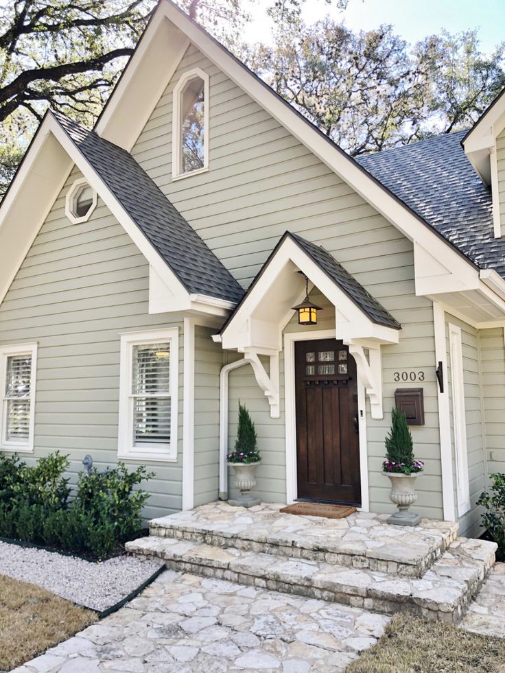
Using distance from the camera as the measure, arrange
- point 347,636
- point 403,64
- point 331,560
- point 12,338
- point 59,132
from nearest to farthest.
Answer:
point 347,636 → point 331,560 → point 59,132 → point 12,338 → point 403,64

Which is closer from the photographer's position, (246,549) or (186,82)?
(246,549)

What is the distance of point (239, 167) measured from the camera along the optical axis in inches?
286

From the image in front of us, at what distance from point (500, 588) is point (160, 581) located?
294 cm

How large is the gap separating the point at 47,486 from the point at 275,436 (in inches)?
110

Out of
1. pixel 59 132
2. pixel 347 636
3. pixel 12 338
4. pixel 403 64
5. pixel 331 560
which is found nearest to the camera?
pixel 347 636

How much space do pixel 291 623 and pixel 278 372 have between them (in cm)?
317

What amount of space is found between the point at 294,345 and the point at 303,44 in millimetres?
15728

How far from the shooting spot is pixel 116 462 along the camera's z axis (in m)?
7.18

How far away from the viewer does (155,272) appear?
6133 mm

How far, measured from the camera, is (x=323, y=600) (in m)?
4.26

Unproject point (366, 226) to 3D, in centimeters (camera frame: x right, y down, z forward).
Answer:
(131, -127, 619)

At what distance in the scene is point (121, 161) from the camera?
7887 mm

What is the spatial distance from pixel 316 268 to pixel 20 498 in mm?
4523

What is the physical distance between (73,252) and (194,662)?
6183 millimetres

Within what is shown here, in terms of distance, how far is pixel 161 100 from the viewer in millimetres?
8164

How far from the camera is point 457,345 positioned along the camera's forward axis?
6.19 metres

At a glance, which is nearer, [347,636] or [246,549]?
[347,636]

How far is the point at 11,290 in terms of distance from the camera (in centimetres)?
895

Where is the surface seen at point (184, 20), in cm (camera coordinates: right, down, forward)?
(-96, -446, 758)

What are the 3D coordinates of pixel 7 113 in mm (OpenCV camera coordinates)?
(-7040, -6400, 15422)

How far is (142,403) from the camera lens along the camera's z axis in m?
7.13

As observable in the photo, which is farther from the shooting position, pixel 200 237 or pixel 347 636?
pixel 200 237
